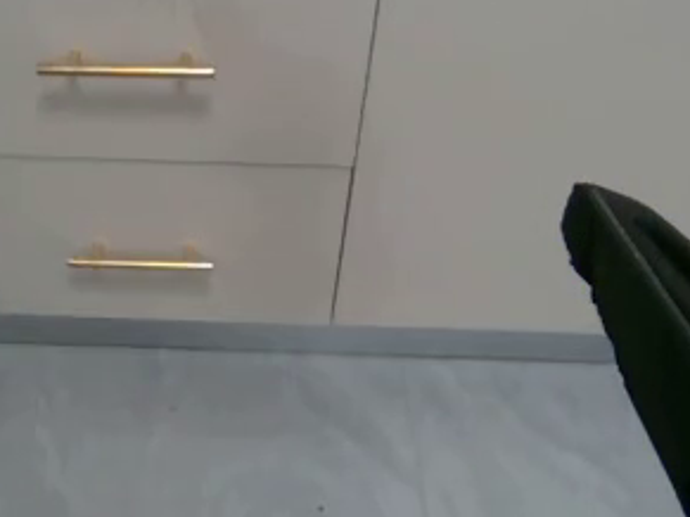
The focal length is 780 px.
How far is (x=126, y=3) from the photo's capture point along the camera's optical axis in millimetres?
579

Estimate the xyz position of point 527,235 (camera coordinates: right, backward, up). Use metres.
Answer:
(0.175, -0.802, 0.023)

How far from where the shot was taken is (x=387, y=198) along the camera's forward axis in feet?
2.450

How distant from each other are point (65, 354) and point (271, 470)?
0.291m

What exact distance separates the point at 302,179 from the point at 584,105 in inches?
9.86

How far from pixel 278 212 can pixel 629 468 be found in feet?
1.587

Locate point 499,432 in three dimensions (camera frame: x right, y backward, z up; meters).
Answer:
(0.166, -0.911, -0.194)

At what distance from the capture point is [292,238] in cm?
77.3

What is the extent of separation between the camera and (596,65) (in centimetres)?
66.9

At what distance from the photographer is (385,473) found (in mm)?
855

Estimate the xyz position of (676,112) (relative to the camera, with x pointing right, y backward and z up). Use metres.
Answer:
(0.282, -0.715, 0.127)

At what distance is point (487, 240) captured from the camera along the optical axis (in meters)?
0.799

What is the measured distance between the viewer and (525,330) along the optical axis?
2.967ft

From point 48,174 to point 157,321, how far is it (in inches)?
10.71

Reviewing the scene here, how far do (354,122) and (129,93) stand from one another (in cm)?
19.6

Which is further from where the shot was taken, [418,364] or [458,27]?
[418,364]

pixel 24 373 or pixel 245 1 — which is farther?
pixel 24 373

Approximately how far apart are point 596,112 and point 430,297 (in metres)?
0.257

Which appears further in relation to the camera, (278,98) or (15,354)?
(15,354)

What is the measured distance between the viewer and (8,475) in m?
0.799

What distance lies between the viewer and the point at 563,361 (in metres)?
0.996
